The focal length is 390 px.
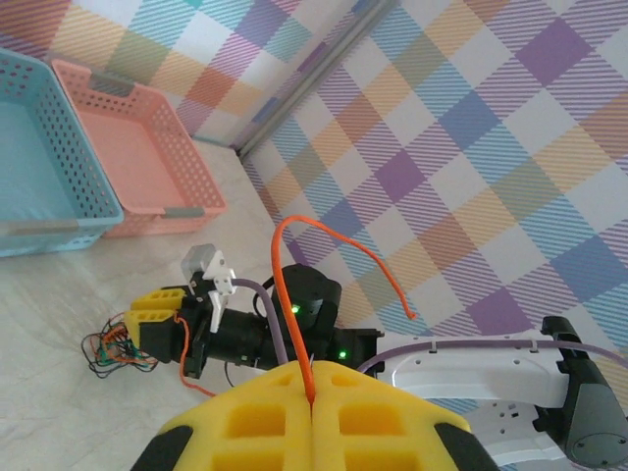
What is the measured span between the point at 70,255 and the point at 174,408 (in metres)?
0.24

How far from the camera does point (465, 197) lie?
77.3cm

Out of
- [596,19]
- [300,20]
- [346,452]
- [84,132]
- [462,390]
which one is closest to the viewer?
[346,452]

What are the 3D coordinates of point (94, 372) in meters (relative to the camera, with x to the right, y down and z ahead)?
(-0.249, 0.158, 0.445)

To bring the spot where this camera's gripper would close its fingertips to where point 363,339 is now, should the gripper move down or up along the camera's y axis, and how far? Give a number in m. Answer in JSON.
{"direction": "down", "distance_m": 0.076}

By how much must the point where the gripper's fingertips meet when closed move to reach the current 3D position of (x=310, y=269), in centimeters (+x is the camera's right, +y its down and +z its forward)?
(0.1, -0.1, 31.4)

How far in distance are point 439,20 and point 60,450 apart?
3.085 feet

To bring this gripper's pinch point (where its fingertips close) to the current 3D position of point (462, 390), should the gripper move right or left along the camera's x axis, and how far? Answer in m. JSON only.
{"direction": "right", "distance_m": 0.156}

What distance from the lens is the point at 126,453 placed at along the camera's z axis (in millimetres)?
419

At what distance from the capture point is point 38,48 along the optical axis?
0.59 m

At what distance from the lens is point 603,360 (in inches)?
25.67

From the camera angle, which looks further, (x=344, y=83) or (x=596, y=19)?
(x=344, y=83)

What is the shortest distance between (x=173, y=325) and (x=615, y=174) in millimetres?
728

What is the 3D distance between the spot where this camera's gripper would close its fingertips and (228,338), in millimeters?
331

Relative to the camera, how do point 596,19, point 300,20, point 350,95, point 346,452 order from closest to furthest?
point 346,452, point 596,19, point 300,20, point 350,95

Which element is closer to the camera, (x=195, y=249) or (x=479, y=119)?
(x=195, y=249)

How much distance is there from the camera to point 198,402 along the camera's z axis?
51.7 centimetres

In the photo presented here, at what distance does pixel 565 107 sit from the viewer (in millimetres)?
678

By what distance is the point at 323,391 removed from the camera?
0.07 m

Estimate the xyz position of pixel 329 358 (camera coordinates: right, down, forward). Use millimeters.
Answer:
(22, 127, 403)

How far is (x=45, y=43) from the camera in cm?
58.8

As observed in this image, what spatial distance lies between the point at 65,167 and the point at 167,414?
0.37 meters

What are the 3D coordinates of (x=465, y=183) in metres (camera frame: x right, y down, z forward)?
(0.316, -0.106, 0.773)

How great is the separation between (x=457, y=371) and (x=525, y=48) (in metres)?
0.64

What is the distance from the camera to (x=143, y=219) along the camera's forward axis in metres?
0.56

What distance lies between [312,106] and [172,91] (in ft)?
1.12

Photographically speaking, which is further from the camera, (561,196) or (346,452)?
(561,196)
